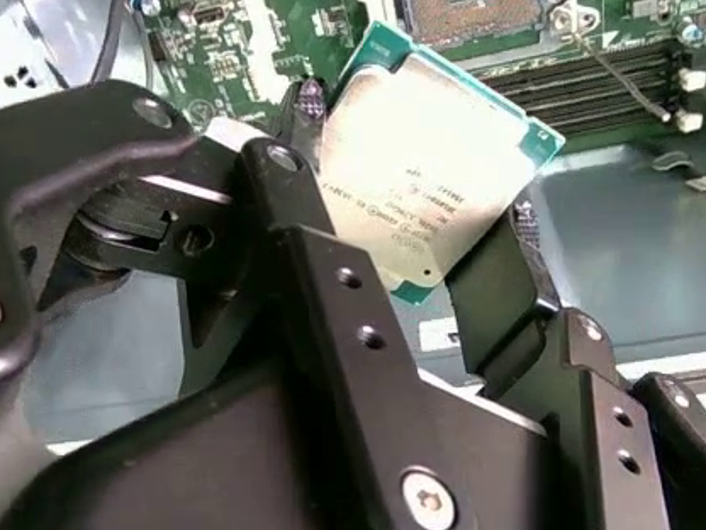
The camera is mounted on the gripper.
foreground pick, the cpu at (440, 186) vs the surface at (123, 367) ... the cpu at (440, 186)
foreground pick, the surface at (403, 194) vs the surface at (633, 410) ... the surface at (633, 410)
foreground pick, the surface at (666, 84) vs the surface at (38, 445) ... the surface at (38, 445)
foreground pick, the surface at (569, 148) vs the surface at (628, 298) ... the surface at (628, 298)
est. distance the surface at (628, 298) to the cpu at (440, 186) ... 14 centimeters
